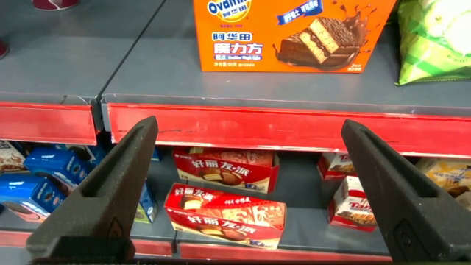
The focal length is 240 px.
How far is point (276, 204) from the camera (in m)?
0.48
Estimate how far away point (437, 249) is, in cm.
6.5
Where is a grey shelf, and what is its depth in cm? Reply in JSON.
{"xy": [147, 74], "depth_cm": 26.6}
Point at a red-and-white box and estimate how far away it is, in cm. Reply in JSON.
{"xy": [353, 202], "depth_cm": 49.6}
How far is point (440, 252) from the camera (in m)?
0.06
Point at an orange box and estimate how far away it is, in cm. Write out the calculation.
Pixel: (294, 33)
Edges: (196, 36), (378, 36)
Size in the image = 378 - 196 = 182 px
Actual size ≈ 17.8 cm
Depth = focal length × actual size / size in the image = 240 × 17.8 / 182 = 23.5 cm
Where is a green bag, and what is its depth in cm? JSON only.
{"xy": [438, 40], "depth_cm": 23.4}
